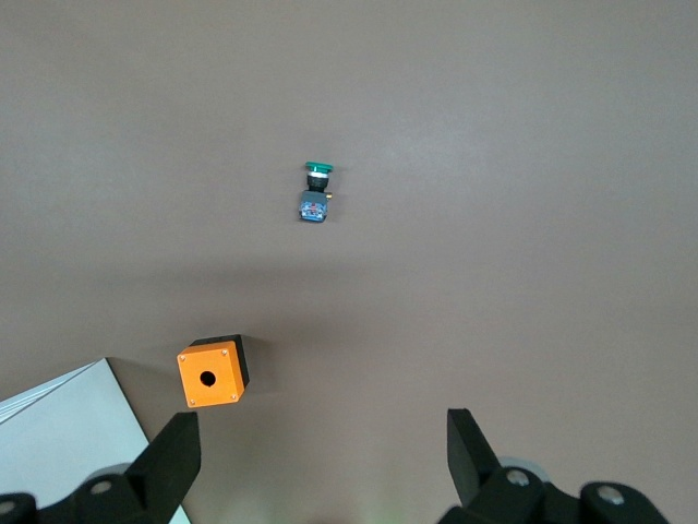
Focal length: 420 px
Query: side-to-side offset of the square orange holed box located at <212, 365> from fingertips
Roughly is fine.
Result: It comes to 17cm left.
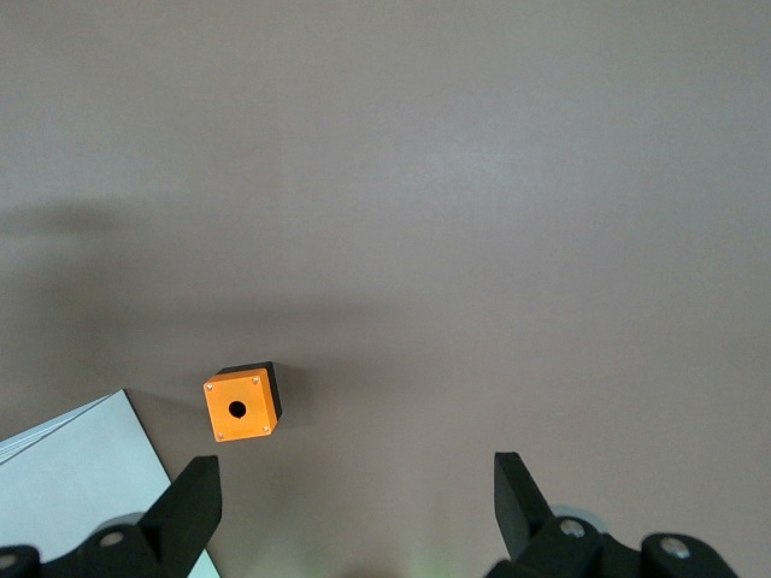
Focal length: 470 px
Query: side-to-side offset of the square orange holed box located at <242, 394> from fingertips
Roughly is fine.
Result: It comes to 16cm left.
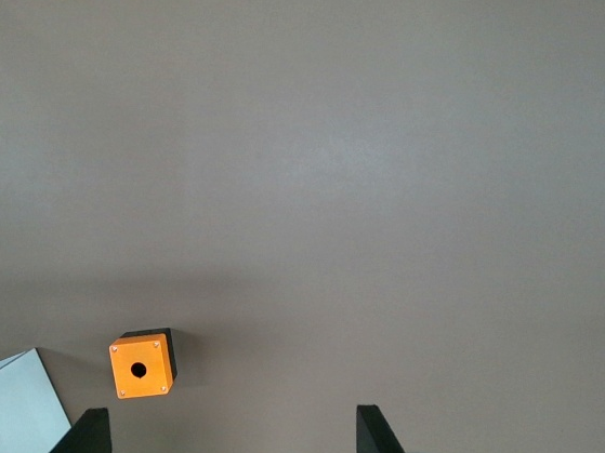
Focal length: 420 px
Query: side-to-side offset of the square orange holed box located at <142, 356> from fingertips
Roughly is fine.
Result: It comes to 15cm left.
